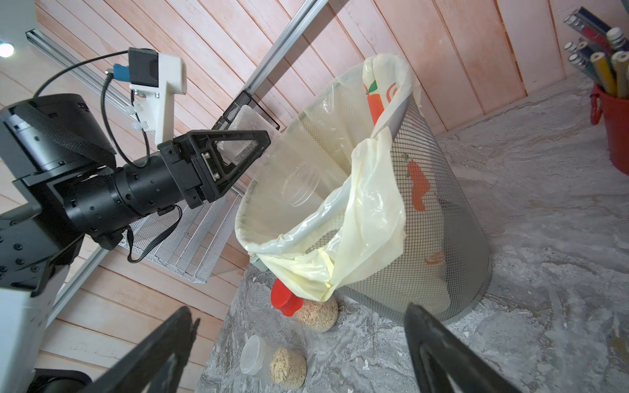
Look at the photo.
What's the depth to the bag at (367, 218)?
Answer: Around 0.148 m
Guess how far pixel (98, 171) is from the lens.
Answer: Around 0.230 m
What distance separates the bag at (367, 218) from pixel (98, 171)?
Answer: Around 0.272 m
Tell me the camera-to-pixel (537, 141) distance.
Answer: Around 0.354 m
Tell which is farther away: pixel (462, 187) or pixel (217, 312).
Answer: Pixel (217, 312)
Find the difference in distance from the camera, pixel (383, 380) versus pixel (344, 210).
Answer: Around 0.161 m
